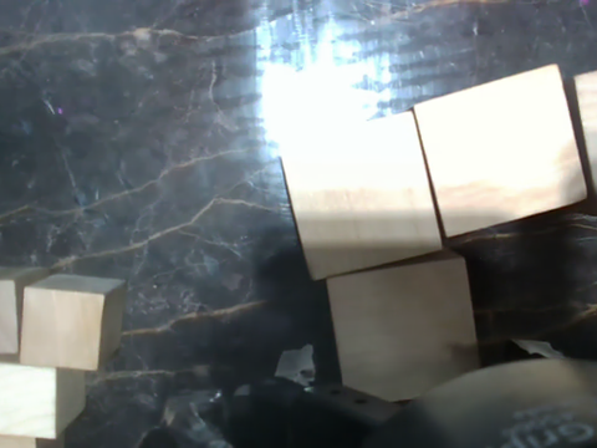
How far is point (69, 349) from me, looking through this camera?
1. 220 millimetres
2. 441 millimetres
=> 1
How far is point (212, 326) from me, looking through this camera?
1. 250 millimetres
2. 442 millimetres
3. 141 millimetres
4. 80 millimetres
=> 1
How far is point (220, 128) from me, looking through this camera?
1. 241 millimetres
2. 40 millimetres
3. 133 millimetres
4. 73 millimetres
=> 1
How far is point (241, 269) from me, looking through this camera?
1. 247 millimetres
2. 519 millimetres
3. 118 millimetres
=> 1
How far is point (0, 303) from me, looking through this camera?
1. 103 millimetres
2. 457 millimetres
3. 217 millimetres
=> 3
How far is point (77, 223) from me, looking through this camera?
1. 246 millimetres
2. 130 millimetres
=> 1
